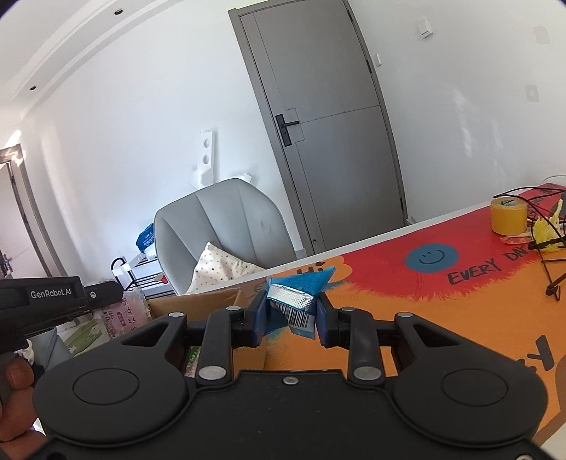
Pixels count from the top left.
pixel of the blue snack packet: (x=295, y=299)
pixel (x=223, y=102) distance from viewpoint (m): 1.63
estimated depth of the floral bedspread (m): Not in the image
